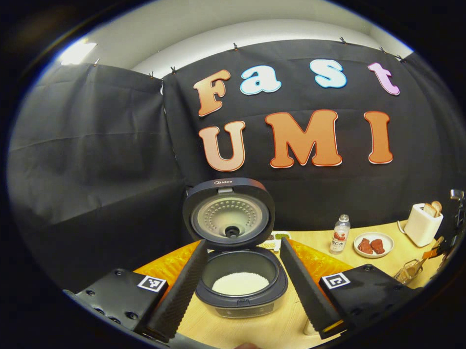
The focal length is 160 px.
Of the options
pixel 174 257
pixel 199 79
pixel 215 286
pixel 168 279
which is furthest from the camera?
pixel 199 79

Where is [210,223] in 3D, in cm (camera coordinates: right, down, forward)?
(-6.4, 15.5, 40.8)

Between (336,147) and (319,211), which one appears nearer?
(336,147)

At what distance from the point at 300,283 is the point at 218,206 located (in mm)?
314

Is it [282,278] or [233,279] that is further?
[233,279]

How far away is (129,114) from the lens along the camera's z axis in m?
0.764

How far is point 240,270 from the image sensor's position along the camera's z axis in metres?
0.423

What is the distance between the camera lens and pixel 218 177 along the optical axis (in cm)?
100.3

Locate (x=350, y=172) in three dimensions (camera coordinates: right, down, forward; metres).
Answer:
(0.566, -0.014, 0.594)

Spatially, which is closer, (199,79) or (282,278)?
(282,278)

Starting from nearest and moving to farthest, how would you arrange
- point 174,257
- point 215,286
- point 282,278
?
point 174,257 → point 282,278 → point 215,286

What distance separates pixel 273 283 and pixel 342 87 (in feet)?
3.062

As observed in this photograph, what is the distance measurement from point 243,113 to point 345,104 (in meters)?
0.556

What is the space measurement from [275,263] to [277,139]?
634mm

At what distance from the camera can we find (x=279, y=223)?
84.3 cm

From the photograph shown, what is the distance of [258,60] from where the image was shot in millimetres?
692

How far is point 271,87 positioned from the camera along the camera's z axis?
705 mm

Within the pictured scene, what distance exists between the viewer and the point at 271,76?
0.685 meters

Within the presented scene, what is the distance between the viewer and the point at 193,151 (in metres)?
1.065

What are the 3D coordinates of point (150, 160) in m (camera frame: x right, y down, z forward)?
(-0.517, -0.097, 0.886)

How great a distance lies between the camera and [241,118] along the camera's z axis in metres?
0.828

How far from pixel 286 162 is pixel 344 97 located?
0.501m

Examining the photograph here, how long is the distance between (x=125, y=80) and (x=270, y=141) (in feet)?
3.603
